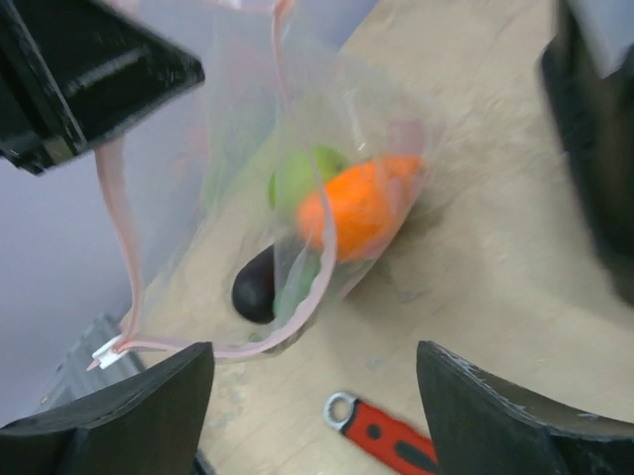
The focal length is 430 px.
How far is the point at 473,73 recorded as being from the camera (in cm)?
49.4

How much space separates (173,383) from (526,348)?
310mm

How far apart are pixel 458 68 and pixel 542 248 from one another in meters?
0.255

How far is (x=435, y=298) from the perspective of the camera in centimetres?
39.1

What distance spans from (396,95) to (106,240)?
0.413 meters

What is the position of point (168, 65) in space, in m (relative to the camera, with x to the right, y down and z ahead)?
(-0.069, -0.080, 0.201)

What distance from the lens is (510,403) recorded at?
0.276ft

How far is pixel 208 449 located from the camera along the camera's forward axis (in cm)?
43.2

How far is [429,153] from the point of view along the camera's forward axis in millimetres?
452

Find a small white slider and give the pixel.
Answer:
[107, 352]

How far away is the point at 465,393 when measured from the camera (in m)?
0.096

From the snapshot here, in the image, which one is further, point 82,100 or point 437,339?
point 437,339

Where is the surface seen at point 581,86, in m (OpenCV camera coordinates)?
(0.165, -0.094, 0.267)

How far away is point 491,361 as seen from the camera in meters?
0.343

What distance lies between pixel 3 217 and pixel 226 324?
273 millimetres

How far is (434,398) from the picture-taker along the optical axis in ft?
0.396

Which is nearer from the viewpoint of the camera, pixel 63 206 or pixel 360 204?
pixel 360 204

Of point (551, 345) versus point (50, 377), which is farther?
point (50, 377)
